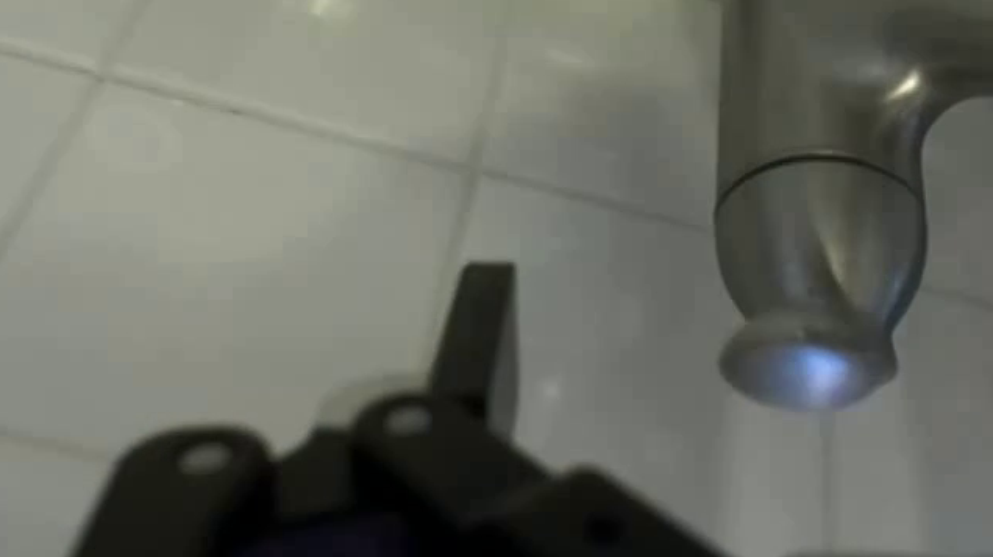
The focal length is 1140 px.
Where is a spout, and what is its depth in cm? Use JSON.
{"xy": [818, 219], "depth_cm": 25.9}
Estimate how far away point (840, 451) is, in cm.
31.4
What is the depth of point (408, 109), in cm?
34.7
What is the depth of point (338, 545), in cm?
11.2
